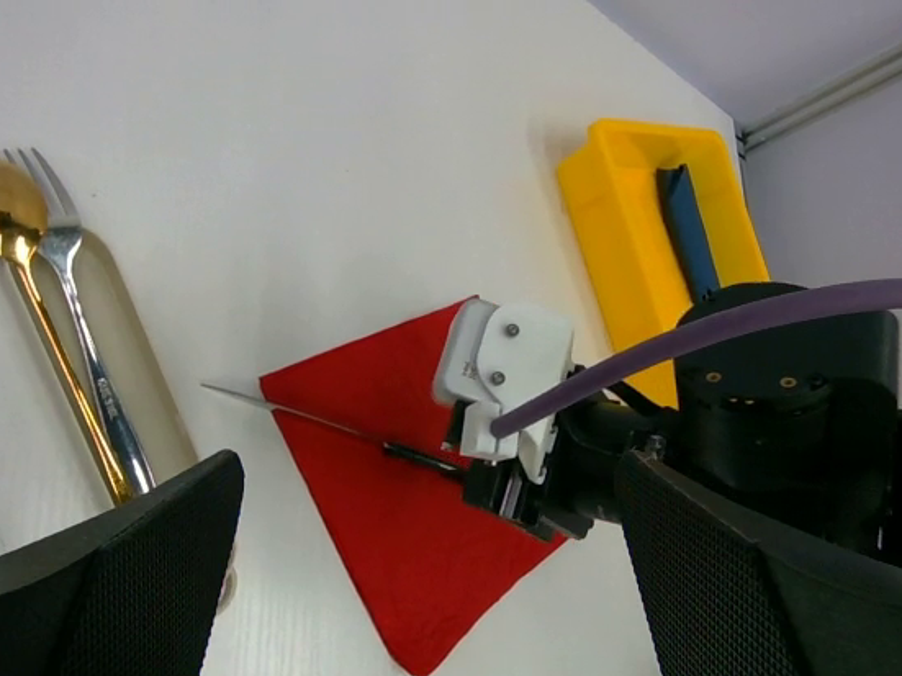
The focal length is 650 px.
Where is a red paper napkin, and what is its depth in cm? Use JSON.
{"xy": [431, 560], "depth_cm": 41.7}
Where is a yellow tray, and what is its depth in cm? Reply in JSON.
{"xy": [609, 187], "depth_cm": 54.9}
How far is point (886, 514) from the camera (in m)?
0.226
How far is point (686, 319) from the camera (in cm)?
22.5
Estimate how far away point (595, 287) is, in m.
0.591
